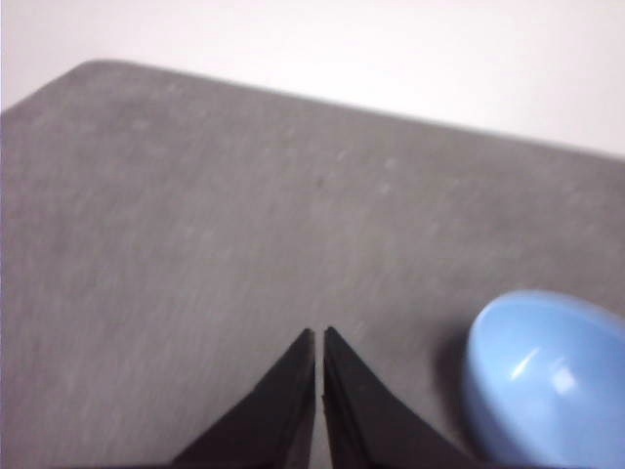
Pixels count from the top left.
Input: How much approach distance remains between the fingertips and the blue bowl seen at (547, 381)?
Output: About 141 mm, forward only.
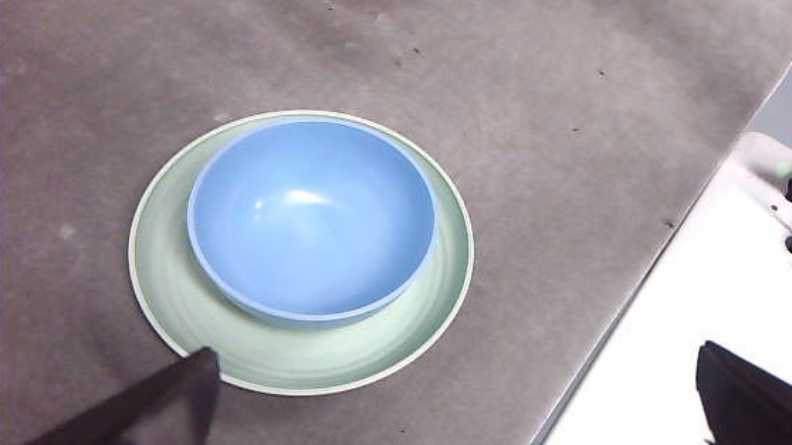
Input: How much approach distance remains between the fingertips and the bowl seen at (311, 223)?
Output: About 280 mm, forward only.
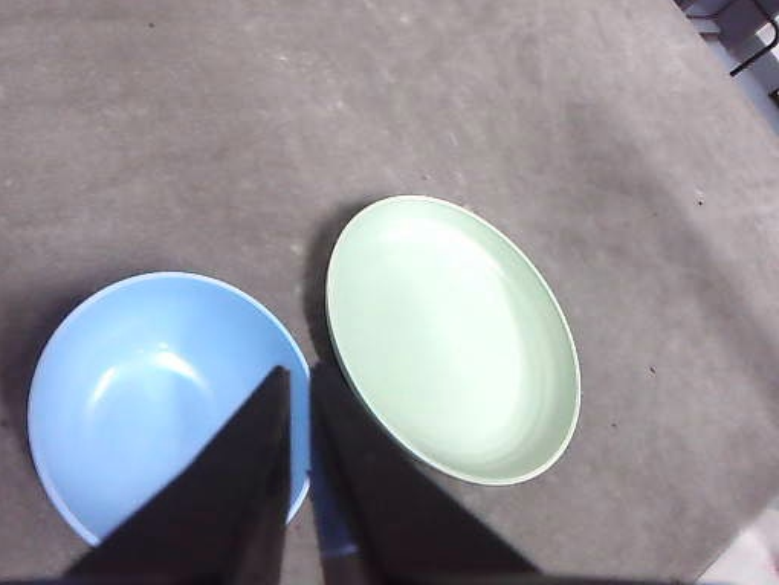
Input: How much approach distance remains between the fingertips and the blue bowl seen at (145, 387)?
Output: About 206 mm, forward only.
